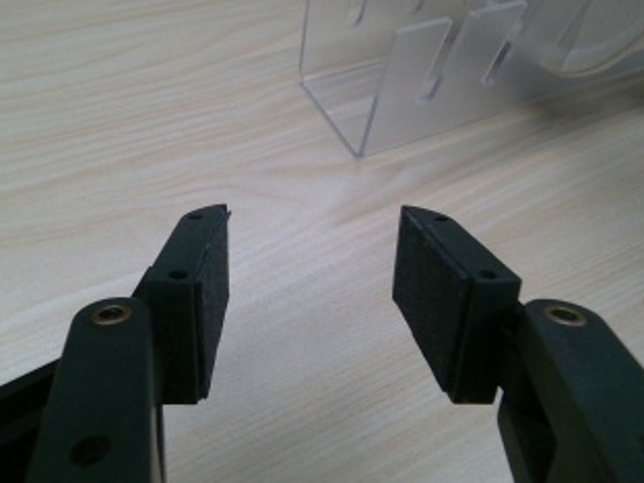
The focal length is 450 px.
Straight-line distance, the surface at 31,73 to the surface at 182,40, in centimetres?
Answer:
The distance is about 8 centimetres.
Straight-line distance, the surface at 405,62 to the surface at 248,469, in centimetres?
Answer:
The distance is about 16 centimetres.
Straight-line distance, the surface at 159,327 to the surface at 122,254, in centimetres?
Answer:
The distance is about 11 centimetres.
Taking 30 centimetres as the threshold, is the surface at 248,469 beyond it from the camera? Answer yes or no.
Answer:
No
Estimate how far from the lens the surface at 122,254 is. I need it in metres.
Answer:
Roughly 0.18 metres from the viewpoint.
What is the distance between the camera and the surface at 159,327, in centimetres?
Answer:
Close to 8 centimetres.
